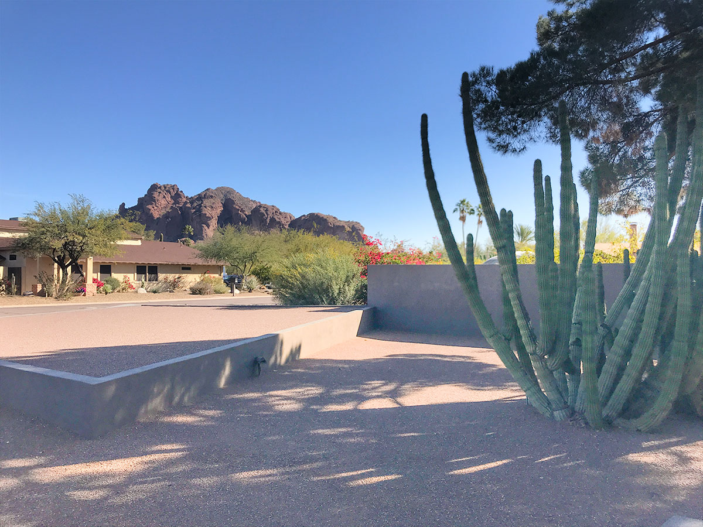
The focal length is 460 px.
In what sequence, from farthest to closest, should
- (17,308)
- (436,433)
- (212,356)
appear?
1. (17,308)
2. (212,356)
3. (436,433)

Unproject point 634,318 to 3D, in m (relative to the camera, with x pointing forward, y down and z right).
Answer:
(4.18, 0.50, 2.57)

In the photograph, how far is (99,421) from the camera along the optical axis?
4129mm

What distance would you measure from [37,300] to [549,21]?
87.2 feet

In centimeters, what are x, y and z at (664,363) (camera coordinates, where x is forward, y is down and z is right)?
(432, 94, 294)

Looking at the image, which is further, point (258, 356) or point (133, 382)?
point (258, 356)

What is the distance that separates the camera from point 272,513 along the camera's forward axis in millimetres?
2959

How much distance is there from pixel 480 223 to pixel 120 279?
112 feet

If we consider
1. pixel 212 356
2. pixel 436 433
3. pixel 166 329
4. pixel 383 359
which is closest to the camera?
pixel 436 433

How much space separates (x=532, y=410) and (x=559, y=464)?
127cm

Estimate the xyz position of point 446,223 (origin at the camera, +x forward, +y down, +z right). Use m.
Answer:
(4.54, -0.40, 0.93)

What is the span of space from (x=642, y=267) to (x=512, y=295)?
140 cm

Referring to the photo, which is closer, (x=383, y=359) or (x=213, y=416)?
(x=213, y=416)

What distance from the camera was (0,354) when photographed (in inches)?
255

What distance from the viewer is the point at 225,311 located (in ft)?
45.8

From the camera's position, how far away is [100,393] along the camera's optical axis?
4.14 m

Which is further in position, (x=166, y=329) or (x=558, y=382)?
(x=166, y=329)

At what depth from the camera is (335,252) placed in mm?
16906

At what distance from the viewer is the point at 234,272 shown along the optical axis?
4262 centimetres

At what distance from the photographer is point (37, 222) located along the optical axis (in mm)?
25828

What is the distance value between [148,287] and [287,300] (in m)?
22.2

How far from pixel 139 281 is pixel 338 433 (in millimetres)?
35942

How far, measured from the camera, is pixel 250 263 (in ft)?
134
